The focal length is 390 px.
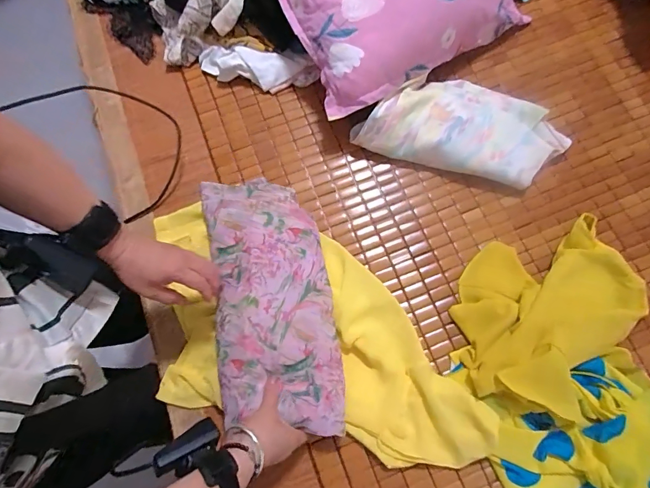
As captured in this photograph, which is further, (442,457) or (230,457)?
(442,457)

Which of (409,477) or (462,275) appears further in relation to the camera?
(462,275)

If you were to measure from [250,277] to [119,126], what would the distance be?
40.0 cm

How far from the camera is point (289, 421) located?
50.7 cm

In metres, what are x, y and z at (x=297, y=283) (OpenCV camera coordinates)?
(-0.039, 0.056, 0.561)

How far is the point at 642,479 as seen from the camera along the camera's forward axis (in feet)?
1.613

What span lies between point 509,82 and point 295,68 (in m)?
0.388

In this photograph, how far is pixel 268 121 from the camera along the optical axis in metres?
0.695

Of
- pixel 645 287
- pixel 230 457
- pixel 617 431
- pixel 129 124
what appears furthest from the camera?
pixel 129 124

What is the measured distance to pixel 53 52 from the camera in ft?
5.276

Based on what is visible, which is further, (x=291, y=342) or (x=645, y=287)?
(x=645, y=287)

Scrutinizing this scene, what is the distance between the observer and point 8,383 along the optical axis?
0.209 m

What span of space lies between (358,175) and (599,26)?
0.537 metres

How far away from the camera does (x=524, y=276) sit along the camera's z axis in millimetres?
589

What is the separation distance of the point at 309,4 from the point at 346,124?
187mm

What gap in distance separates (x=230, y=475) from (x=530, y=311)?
42.6 centimetres

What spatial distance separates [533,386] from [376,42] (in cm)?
51.7

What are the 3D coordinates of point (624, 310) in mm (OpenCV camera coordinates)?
(425, 94, 554)

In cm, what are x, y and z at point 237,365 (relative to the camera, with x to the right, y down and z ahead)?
(-11.3, 15.8, 52.0)

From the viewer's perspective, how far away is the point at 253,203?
59.8cm

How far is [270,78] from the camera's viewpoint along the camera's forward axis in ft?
2.268

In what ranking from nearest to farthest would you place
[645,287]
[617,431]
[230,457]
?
[230,457] < [617,431] < [645,287]

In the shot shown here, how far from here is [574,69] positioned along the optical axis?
0.704 meters
